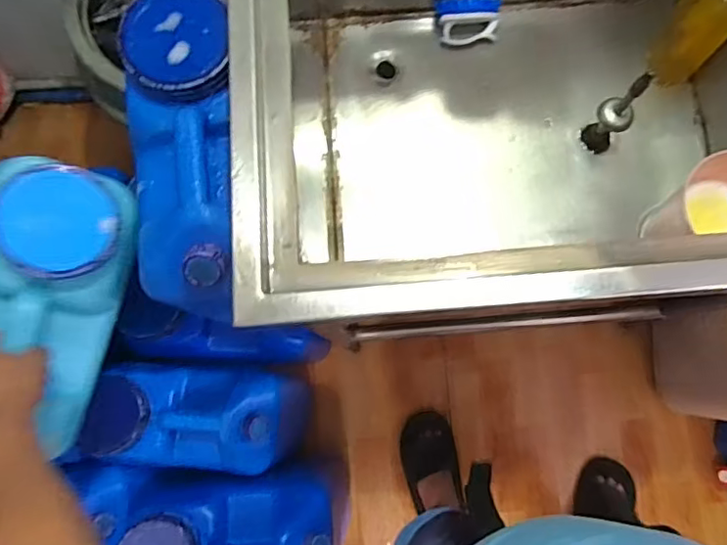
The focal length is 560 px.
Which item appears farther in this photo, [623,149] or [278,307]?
[623,149]

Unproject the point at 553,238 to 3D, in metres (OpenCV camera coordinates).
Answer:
(0.313, -0.057, 0.917)

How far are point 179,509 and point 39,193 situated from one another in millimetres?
582

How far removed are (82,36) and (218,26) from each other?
0.446m

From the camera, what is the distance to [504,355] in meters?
1.347

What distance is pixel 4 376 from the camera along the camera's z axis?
51.4cm

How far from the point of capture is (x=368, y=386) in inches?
52.85

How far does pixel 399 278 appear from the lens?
1.616 feet

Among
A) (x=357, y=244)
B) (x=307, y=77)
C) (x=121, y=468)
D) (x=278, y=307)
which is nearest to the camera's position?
(x=278, y=307)

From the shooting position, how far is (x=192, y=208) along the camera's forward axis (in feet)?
1.744

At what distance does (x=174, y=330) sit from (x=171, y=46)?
21.11 inches

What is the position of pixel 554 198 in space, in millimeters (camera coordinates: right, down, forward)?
(318, -124, 923)

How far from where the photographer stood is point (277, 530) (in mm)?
929

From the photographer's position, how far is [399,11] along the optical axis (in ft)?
3.274

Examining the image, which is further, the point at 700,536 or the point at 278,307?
the point at 700,536

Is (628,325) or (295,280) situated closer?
(295,280)

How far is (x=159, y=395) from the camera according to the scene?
3.213 feet

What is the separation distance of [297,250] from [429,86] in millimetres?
581

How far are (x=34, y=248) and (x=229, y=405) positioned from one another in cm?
44.6

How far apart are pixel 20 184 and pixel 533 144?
737 millimetres

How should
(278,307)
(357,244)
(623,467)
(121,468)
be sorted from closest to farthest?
(278,307), (357,244), (121,468), (623,467)

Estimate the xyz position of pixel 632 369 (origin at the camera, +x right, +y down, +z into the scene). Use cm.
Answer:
(63.8, 22.9, 131.9)

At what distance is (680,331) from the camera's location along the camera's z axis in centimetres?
111.5
